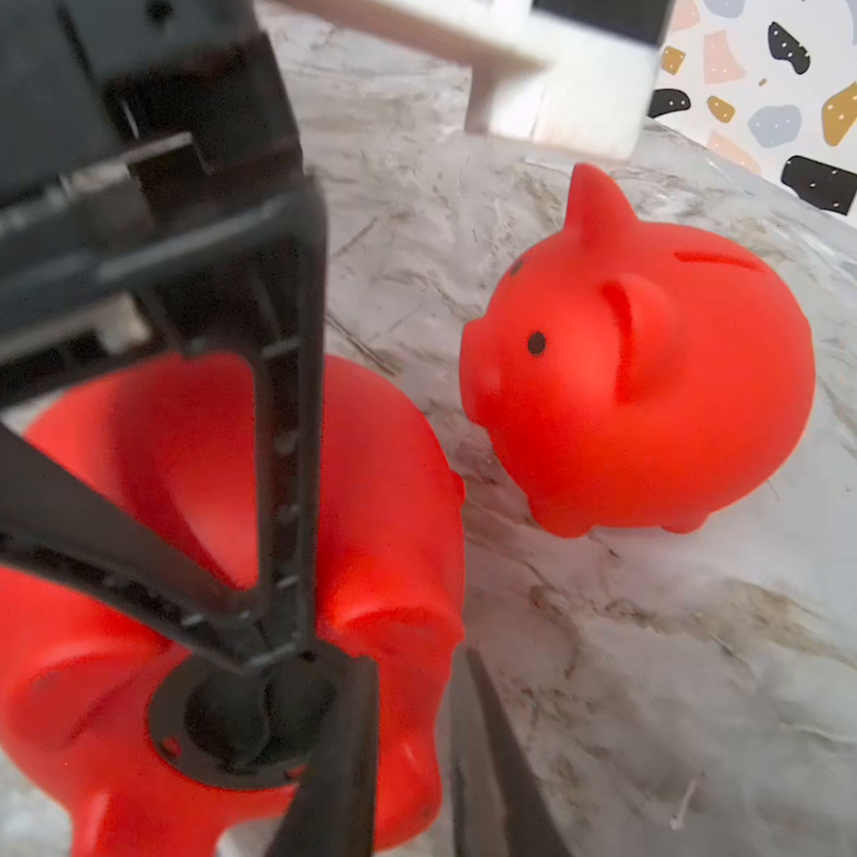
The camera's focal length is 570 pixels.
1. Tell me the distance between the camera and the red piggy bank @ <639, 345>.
15.1 cm
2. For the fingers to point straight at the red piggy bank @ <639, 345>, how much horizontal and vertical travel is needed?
5.8 cm right, then 2.3 cm up
